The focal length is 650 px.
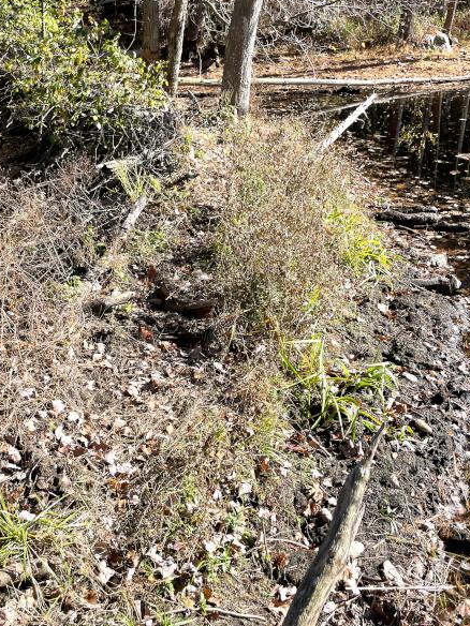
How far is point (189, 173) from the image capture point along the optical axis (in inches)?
361

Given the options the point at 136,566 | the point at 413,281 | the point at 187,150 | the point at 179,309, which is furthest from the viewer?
the point at 187,150

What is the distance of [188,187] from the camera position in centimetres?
886

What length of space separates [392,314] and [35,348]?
3934 mm

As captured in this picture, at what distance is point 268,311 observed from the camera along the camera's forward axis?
5.98m

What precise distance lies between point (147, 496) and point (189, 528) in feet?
1.15

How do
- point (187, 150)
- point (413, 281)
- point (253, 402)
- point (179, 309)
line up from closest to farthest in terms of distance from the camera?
point (253, 402) → point (179, 309) → point (413, 281) → point (187, 150)

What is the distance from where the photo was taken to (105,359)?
554cm

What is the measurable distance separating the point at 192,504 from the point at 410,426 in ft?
7.26

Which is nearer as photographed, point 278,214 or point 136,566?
point 136,566

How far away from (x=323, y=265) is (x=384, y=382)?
135 cm

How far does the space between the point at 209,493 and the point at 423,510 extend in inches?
63.8

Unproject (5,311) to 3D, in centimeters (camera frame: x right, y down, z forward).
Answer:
(-187, -1, 523)

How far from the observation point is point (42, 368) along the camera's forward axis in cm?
500

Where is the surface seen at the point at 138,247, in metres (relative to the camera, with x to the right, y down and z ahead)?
(-1.08, -0.74, 7.27)

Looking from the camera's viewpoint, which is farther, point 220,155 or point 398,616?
point 220,155

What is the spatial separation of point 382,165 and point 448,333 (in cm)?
664

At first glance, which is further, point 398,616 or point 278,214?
point 278,214

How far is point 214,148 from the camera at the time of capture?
406 inches

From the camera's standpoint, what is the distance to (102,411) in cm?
496

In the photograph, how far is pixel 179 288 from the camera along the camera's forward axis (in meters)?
6.71

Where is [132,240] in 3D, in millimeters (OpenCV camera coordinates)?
(-1172, -826, 7388)

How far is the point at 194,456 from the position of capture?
455 centimetres
